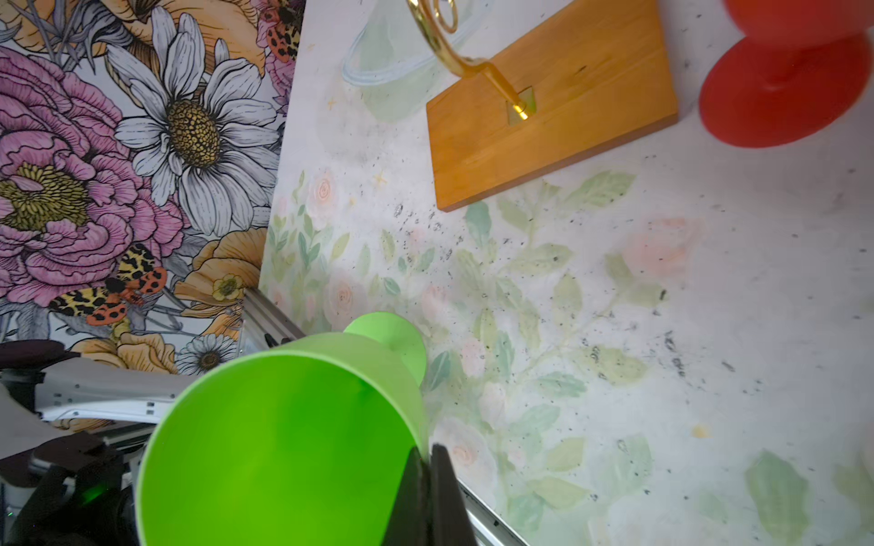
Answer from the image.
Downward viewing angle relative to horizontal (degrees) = 53 deg
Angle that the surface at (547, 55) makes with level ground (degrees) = 1 deg
